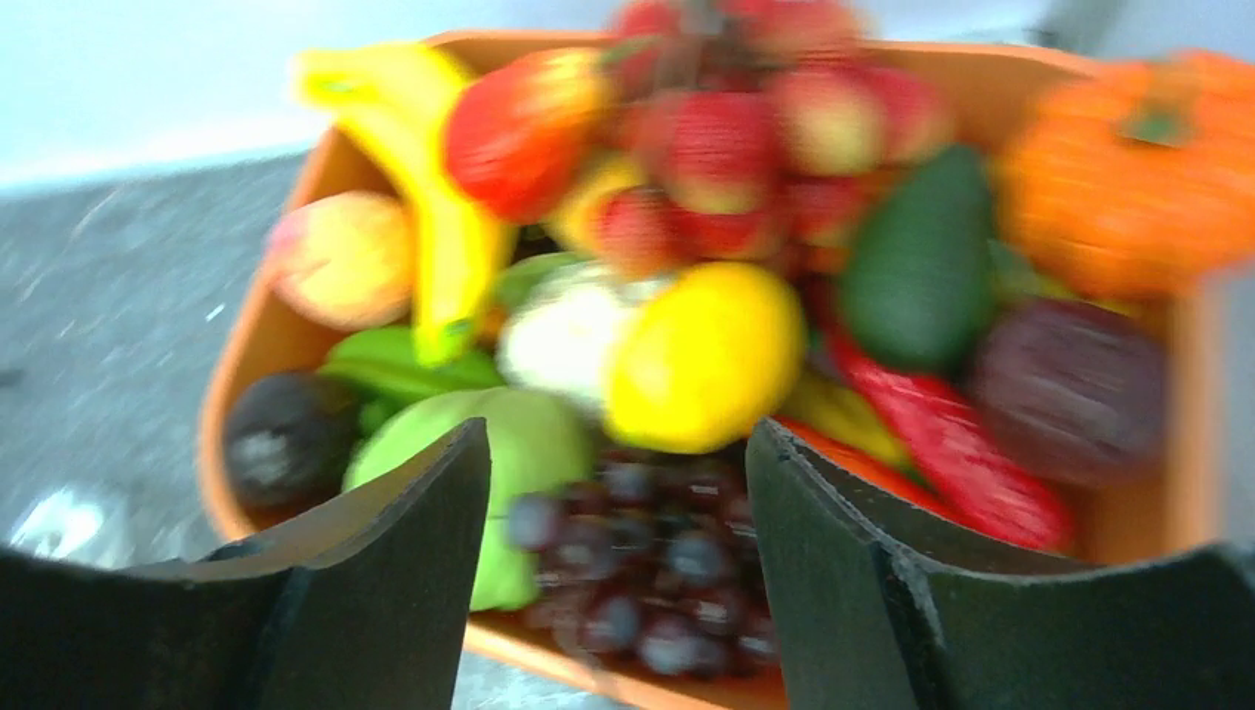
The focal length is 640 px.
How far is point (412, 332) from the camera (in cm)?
31.5
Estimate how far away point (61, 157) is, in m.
0.62
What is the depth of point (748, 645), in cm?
22.0
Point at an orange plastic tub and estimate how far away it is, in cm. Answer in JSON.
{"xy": [1147, 518], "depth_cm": 20.8}
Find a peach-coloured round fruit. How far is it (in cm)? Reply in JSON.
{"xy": [342, 240], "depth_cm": 28.6}
